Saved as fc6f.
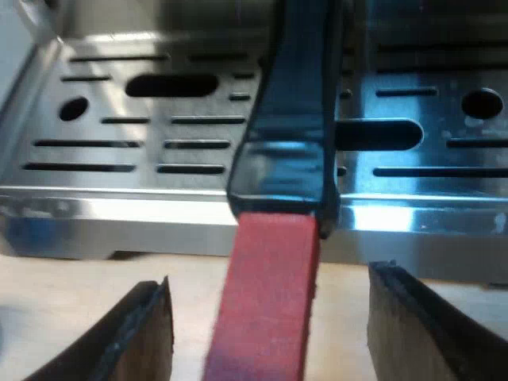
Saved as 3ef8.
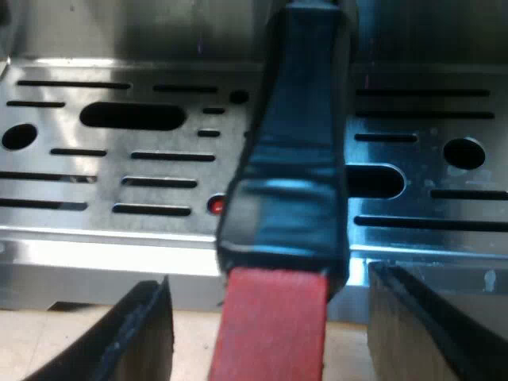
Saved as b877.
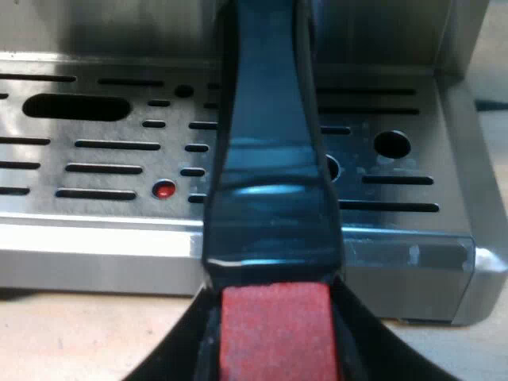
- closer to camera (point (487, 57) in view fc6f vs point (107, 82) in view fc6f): point (487, 57) in view fc6f
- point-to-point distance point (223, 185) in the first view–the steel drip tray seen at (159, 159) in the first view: 4 centimeters
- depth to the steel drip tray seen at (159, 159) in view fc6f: 26 centimeters
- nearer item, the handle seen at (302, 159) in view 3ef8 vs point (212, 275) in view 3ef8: the handle seen at (302, 159) in view 3ef8
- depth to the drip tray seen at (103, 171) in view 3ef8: 24 centimeters
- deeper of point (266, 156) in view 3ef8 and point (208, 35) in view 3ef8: point (208, 35) in view 3ef8
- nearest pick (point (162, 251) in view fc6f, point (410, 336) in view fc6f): point (410, 336) in view fc6f
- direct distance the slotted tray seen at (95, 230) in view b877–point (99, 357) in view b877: 7 centimeters
